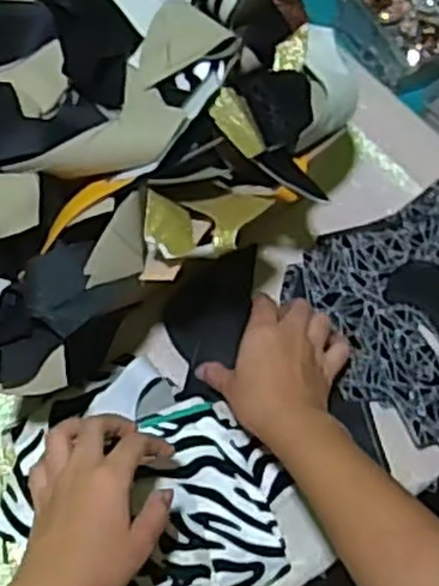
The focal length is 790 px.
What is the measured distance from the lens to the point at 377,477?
0.481 m

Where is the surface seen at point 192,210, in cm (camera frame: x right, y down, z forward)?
(-2.1, -5.8, 56.2)

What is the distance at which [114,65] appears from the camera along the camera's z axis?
1.832ft

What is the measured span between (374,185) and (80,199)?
29.9 cm

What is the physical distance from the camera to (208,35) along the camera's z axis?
0.570 metres

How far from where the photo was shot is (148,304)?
2.081ft

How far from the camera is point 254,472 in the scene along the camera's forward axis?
60.3 cm

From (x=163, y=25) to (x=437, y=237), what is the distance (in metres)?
0.290

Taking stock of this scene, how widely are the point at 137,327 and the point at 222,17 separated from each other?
0.796ft

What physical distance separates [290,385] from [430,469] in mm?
154

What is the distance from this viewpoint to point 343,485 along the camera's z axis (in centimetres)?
48.3

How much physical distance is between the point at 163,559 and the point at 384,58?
62.6cm

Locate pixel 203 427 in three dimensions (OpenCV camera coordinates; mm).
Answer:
(-14, 100, 595)

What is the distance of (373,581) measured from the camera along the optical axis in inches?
17.34

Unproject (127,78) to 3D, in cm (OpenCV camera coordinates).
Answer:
(-6.7, -15.3, 56.4)

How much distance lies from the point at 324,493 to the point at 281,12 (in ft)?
1.171

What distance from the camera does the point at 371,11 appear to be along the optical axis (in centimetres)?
92.0

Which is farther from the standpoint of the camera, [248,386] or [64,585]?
[248,386]

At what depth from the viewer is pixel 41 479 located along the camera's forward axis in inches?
19.58
